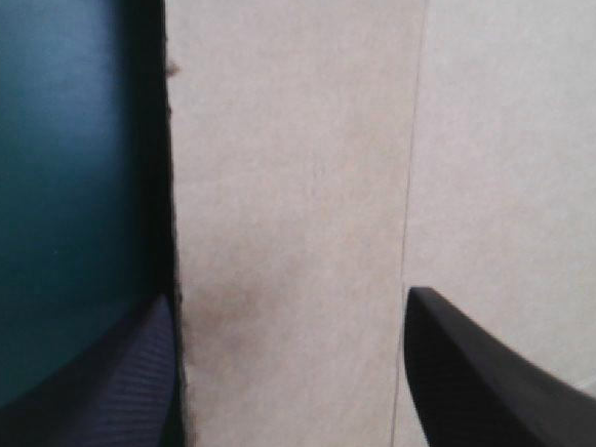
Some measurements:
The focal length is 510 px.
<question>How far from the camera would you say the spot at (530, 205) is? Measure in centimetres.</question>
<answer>22.5</answer>
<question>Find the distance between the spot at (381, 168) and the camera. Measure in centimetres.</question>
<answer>17.5</answer>
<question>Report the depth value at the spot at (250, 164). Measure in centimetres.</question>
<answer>14.6</answer>
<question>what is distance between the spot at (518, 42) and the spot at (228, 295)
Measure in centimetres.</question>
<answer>14.4</answer>
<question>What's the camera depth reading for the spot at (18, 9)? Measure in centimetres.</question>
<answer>11.4</answer>
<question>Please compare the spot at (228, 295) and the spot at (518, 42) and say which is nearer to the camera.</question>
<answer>spot at (228, 295)</answer>
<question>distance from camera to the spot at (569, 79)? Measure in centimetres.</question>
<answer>21.5</answer>
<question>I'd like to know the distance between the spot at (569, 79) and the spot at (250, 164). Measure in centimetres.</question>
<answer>15.1</answer>
